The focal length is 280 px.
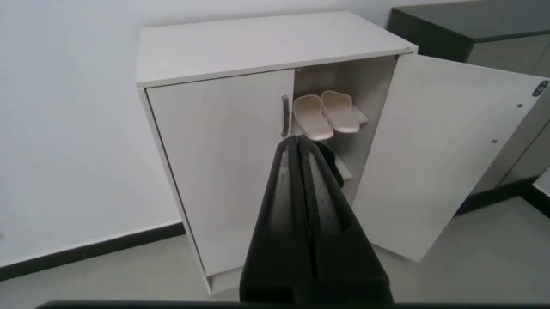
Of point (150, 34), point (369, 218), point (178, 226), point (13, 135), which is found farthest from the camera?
point (178, 226)

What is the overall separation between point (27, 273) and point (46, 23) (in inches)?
37.58

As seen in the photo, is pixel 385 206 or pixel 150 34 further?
pixel 385 206

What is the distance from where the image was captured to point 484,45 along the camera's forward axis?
64.8 centimetres

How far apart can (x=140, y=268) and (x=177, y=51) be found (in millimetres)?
904

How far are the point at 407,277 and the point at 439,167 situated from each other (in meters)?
0.59

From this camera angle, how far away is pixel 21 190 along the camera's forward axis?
33.17 inches

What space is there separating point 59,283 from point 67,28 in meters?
0.92

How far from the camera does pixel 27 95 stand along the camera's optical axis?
2.256 feet

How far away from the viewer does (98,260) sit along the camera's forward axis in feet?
3.60

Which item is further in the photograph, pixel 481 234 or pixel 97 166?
pixel 481 234

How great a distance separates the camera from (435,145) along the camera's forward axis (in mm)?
699

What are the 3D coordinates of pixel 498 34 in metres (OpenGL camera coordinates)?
(0.529, 0.292, -0.657)

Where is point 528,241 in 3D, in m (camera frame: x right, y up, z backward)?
(1.138, -0.373, -1.252)

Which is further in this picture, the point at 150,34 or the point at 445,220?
the point at 445,220

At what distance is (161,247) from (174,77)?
903 millimetres

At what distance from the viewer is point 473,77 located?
0.57m

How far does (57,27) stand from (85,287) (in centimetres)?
89.6

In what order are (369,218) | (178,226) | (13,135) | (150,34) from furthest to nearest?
(178,226) > (369,218) > (13,135) > (150,34)

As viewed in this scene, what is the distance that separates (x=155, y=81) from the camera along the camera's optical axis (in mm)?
444

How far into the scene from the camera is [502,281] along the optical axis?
113.2 centimetres

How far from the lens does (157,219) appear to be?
1.10 metres

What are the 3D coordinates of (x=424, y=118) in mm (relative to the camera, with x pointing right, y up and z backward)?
(355, 94, -665)
